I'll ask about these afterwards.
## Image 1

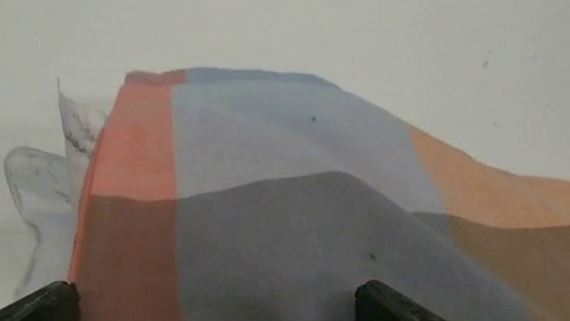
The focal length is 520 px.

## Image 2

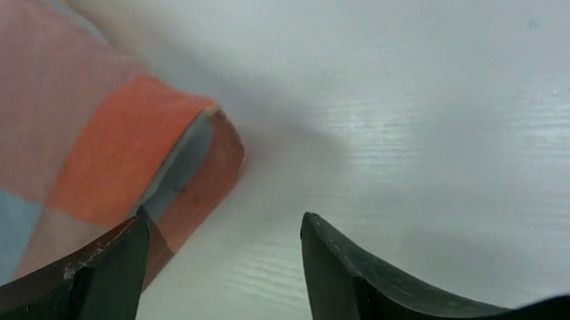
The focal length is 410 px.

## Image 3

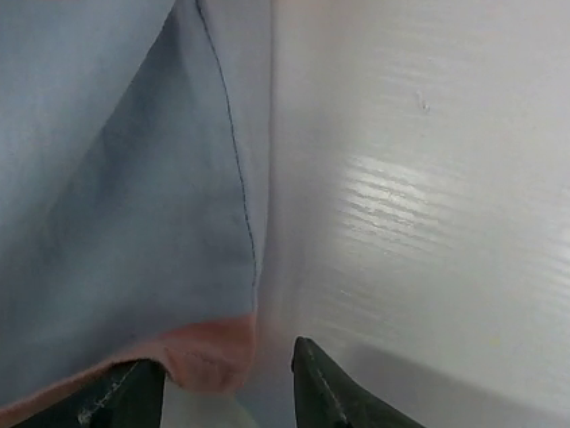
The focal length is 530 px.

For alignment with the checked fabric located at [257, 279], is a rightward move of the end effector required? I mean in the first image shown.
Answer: yes
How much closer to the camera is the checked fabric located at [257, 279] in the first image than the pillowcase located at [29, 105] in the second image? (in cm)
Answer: 3.3 cm
